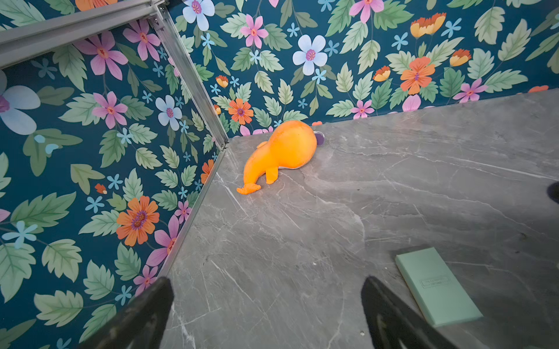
Query: What lateral correction lines the TCP up with the mint-green box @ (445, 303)? Use a full sentence.
Result: In the left-right direction, the mint-green box is displaced from the claw by 210 mm to the right.
Query: What lateral correction lines the TCP up with the orange plush toy? Use a full sentence.
Result: In the left-right direction, the orange plush toy is displaced from the claw by 42 mm to the right.
Query: How far in front of the tool tip does the orange plush toy sit along the gripper's axis, ignoring sideways offset? Use a full sentence.
Result: In the gripper's forward direction, the gap from the tips to the orange plush toy measures 368 mm.
